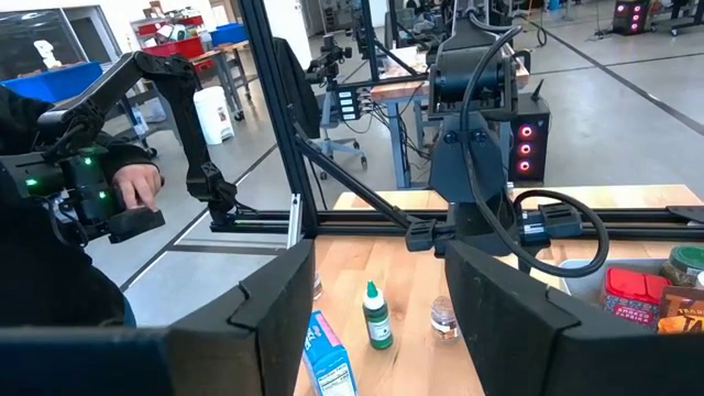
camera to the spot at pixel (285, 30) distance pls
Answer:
~472.6 centimeters
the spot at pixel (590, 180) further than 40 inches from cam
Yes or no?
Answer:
Yes
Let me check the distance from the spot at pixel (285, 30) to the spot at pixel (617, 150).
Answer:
~399.9 centimeters
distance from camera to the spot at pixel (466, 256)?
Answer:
~9.1 centimeters
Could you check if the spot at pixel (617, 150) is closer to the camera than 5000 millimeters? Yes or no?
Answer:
Yes
